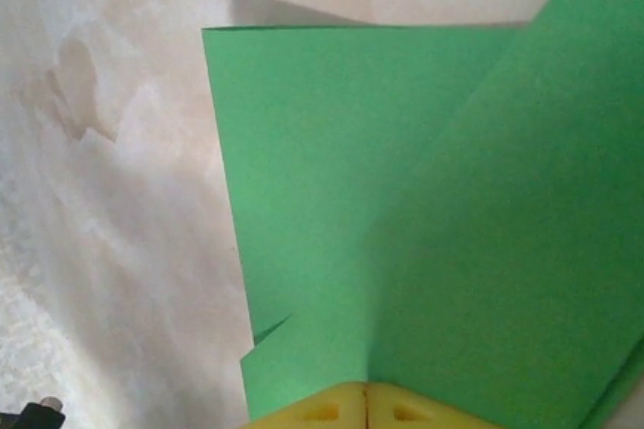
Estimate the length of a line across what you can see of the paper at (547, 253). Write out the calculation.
Physical size ≈ 4.5 cm
Endpoints: (477, 30), (600, 422)
Size in the image = √((600 - 477)² + (422 - 30)²) = 411 px
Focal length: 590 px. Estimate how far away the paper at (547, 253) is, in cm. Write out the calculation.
Depth = focal length · physical size / size in the image = 590 · 4.5 / 411 = 6.5 cm
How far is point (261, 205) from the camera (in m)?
0.098
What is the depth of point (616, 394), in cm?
6.2
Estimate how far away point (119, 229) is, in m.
0.159
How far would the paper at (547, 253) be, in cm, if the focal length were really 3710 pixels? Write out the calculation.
Depth = focal length · physical size / size in the image = 3710 · 4.5 / 411 = 40.6 cm
